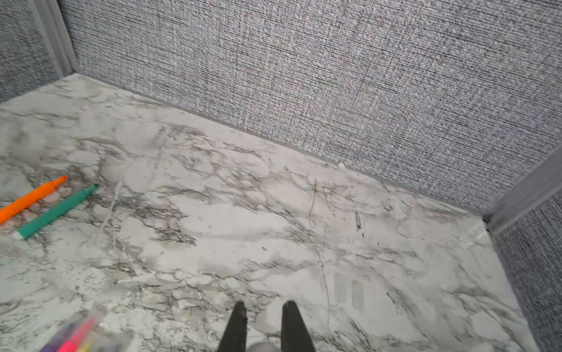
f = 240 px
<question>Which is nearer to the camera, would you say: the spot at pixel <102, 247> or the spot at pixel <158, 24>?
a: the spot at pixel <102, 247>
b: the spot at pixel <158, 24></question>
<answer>a: the spot at pixel <102, 247></answer>
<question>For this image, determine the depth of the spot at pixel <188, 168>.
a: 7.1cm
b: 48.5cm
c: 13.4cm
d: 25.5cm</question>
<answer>b: 48.5cm</answer>
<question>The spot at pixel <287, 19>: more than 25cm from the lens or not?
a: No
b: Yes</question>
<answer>b: Yes</answer>
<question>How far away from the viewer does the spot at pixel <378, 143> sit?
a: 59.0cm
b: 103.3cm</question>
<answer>a: 59.0cm</answer>
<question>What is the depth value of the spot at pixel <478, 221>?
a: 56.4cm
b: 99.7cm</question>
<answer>a: 56.4cm</answer>
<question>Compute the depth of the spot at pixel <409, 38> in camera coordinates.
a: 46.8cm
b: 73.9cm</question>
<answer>a: 46.8cm</answer>
